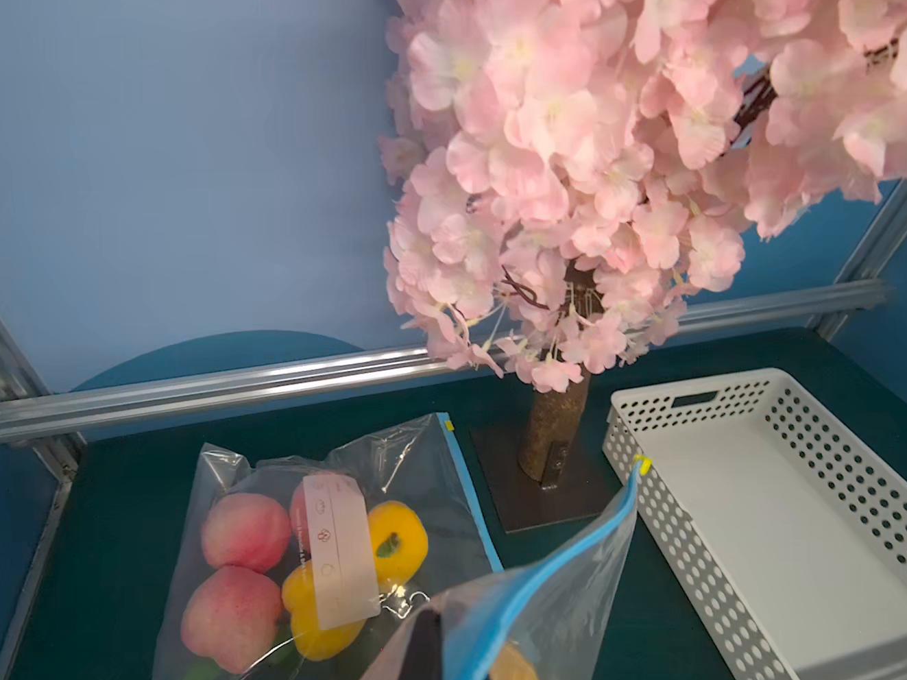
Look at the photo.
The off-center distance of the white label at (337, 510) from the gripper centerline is 90 millimetres to the left.
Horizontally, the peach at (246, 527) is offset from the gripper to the left.
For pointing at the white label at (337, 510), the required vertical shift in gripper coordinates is down.
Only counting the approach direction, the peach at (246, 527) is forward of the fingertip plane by 230 millimetres.
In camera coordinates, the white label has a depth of 404 millimetres.
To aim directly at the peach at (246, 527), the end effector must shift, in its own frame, down.
